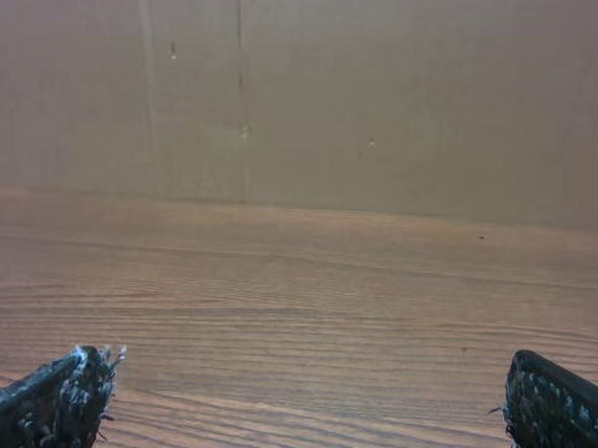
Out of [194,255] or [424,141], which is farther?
[424,141]

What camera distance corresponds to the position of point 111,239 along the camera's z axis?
543 mm

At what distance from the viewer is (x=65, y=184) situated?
27.45 inches

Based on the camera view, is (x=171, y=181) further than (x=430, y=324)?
Yes

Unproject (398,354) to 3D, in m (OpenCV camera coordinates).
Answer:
(0.088, 0.116, 0.356)

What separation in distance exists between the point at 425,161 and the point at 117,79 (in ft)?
1.56

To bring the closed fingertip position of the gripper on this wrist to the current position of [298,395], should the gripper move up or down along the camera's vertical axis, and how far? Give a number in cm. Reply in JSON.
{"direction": "down", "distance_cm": 9.9}

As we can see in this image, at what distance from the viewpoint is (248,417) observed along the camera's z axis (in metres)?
0.30

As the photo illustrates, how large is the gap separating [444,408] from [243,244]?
31.7 cm

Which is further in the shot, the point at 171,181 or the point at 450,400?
the point at 171,181

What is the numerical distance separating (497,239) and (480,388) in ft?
0.95

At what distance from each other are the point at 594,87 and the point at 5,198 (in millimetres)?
893

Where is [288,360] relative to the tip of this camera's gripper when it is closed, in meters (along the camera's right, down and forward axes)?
(-0.012, 0.083, 0.255)

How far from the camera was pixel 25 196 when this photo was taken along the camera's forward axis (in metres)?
0.68

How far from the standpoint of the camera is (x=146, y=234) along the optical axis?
22.00 inches

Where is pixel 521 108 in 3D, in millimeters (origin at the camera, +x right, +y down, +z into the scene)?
(306, -158, 541)

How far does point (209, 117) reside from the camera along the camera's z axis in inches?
24.11

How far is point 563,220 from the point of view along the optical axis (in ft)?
1.95

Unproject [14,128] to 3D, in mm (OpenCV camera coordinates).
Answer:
(-464, -155, 668)

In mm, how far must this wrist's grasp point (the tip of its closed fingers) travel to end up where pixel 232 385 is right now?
255

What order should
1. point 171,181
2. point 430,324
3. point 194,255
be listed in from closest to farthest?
point 430,324 < point 194,255 < point 171,181

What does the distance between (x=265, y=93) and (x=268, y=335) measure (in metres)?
0.36

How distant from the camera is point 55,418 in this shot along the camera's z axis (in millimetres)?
75

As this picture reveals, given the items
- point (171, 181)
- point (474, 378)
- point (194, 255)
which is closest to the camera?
point (474, 378)

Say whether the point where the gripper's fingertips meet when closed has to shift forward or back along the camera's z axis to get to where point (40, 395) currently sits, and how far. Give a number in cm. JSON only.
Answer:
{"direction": "back", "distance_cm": 2.3}

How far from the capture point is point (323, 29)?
1.771ft

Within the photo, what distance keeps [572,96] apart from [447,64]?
0.17m
